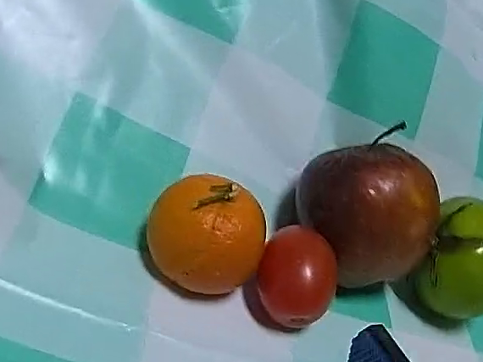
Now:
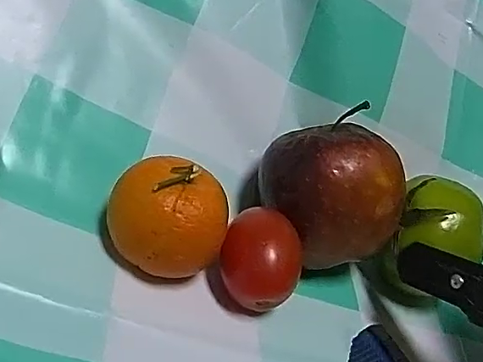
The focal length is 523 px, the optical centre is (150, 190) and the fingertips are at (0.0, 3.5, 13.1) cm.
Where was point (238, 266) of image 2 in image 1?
[274, 283]
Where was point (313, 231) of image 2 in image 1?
[349, 249]
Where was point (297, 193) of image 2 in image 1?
[333, 212]
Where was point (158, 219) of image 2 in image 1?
[196, 236]
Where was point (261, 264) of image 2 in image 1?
[297, 281]
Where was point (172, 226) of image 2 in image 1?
[211, 243]
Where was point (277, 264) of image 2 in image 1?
[312, 281]
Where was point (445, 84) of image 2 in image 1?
[478, 102]
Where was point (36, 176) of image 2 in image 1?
[77, 193]
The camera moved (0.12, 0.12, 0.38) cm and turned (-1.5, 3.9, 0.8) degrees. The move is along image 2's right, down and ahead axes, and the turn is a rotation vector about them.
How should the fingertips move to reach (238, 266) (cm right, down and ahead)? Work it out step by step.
In image 1: (274, 283)
Lens distortion: small
Corrected for the turn = (274, 283) rotated by (1.5, -3.9, -0.8) degrees = (238, 266)
Shift in x = 238 - 238 = 0 px, too small to triangulate
Depth by eye ≈ 18.5 cm
Right of the camera = (x - centre x) · depth / focal length = (238 - 150) · 18.5 / 523 = 3.1 cm
Down from the camera = (y - centre y) · depth / focal length = (266 - 190) · 18.5 / 523 = 2.7 cm
From the fingertips = (right, down, depth) - fingertips = (3.1, 2.7, 18.5) - (0.0, 3.5, 13.1) = (3.1, -0.8, 5.4) cm
Is that point where the fingertips would close? no
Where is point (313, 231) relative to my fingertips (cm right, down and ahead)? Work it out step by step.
In image 1: (349, 249)
Lens distortion: too large to triangulate
Depth by eye ≈ 19.9 cm
Right of the camera ≈ 6.5 cm
Down from the camera ≈ 1.6 cm
From the fingertips = (right, down, depth) - fingertips = (6.5, 1.6, 19.9) - (0.0, 3.5, 13.1) = (6.5, -1.9, 6.8) cm
Is that point where the fingertips would close? no
